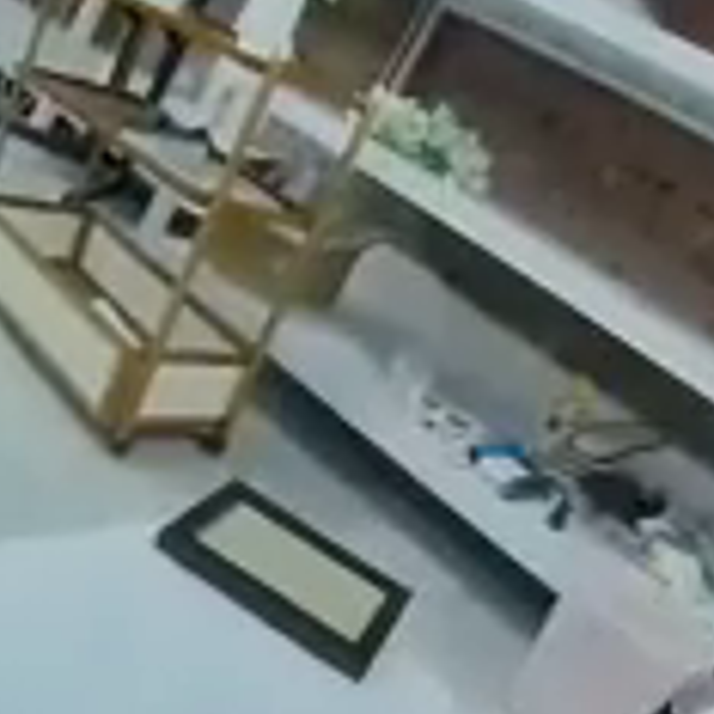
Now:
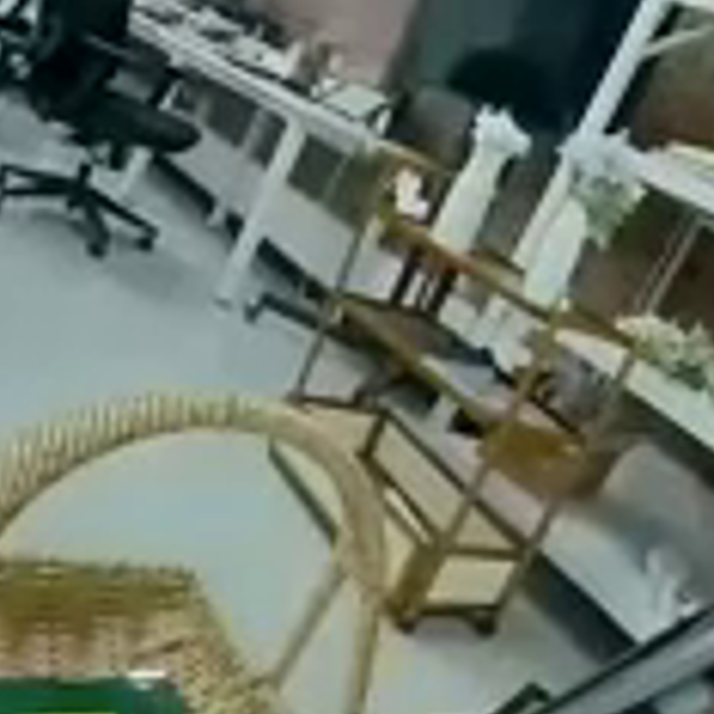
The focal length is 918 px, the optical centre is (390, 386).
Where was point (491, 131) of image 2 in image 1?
out of view
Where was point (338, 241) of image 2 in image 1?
[49, 41]
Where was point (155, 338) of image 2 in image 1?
out of view
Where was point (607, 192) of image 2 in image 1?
out of view
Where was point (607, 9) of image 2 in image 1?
out of view
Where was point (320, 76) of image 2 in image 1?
out of view
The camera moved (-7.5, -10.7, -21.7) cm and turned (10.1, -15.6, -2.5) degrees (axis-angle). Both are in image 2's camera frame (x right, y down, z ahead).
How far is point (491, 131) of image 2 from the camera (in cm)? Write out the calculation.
Same point in image 1: out of view, so can't triangulate
Depth by eye ≈ 186.6 cm
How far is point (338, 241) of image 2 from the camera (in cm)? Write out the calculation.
Same point in image 1: (49, 41)
Lens distortion: too large to triangulate
Depth by eye ≈ 367.5 cm
